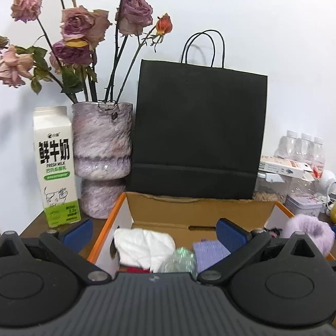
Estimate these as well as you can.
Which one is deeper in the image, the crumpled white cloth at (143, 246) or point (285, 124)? The more distant is point (285, 124).
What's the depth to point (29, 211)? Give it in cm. 49.3 centimetres, roughly.
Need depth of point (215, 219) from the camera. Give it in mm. It's roughly 375 millimetres from the lens.
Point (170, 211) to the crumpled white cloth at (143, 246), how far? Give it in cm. Looks like 11.8 centimetres.
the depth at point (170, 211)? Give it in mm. 370 millimetres from the camera.
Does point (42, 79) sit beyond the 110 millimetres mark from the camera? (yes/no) Yes.
